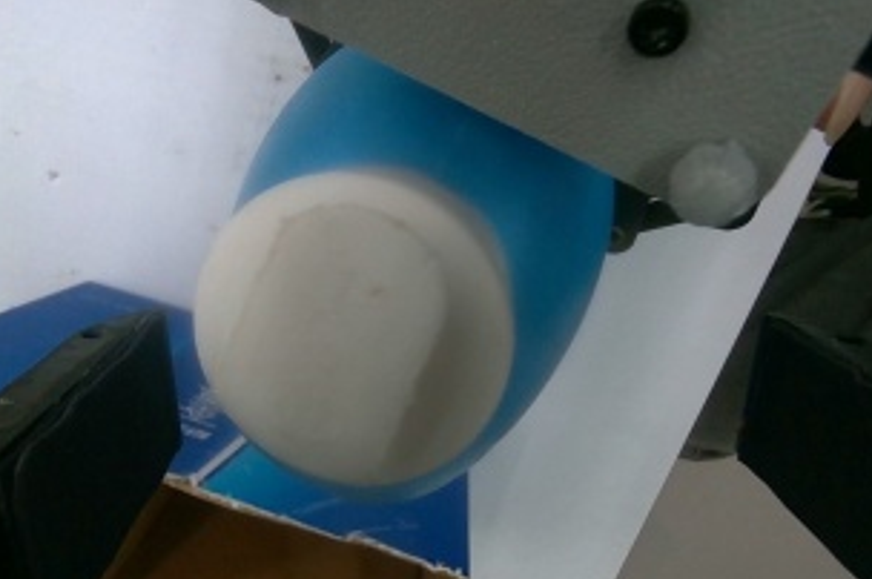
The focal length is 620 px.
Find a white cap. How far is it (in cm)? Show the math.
Position in the image: (357, 328)
Edges: (196, 328), (512, 328)
Apparent size = 512 - 196 = 316 px
True size ≈ 2.6 cm
Depth = focal length · true size / apparent size = 620 · 2.6 / 316 = 5.1 cm
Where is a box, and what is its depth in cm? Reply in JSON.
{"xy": [256, 557], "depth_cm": 33.1}
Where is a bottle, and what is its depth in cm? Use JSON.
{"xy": [400, 276], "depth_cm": 4.7}
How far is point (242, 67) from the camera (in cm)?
34.4
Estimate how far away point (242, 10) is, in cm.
33.6
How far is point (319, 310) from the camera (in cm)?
4.7
